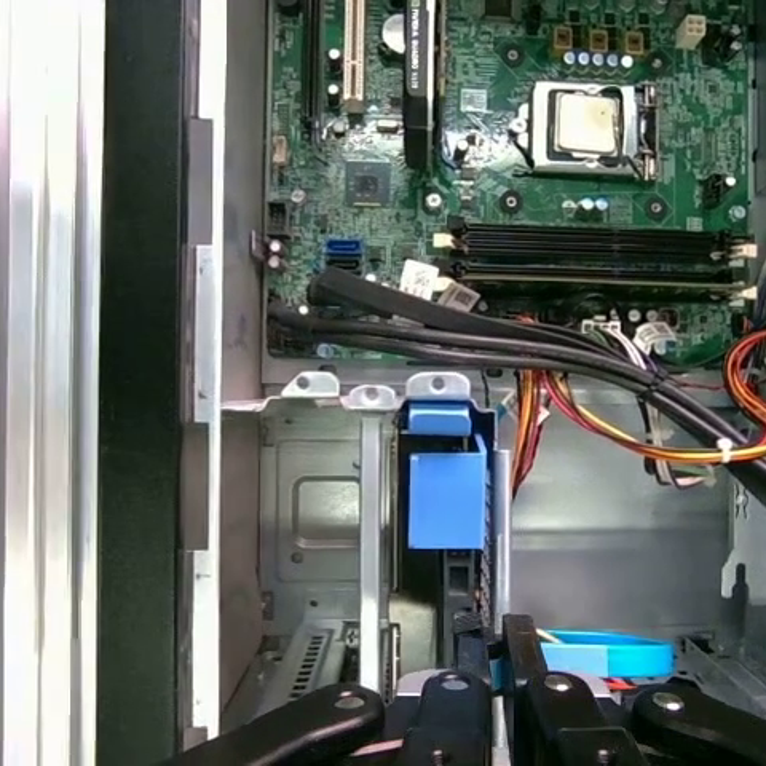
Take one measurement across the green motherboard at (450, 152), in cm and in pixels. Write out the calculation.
Real size ≈ 24.7 cm
Edge pixels: (268, 152), (749, 152)
Apparent size = 749 - 268 = 481 px
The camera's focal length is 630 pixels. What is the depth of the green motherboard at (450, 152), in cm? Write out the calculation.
Depth = focal length · real size / apparent size = 630 · 24.7 / 481 = 32.4 cm
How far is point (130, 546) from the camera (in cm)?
14.9
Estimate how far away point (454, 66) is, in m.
0.318
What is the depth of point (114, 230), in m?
0.149
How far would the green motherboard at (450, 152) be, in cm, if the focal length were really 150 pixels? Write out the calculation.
Depth = focal length · real size / apparent size = 150 · 24.7 / 481 = 7.7 cm
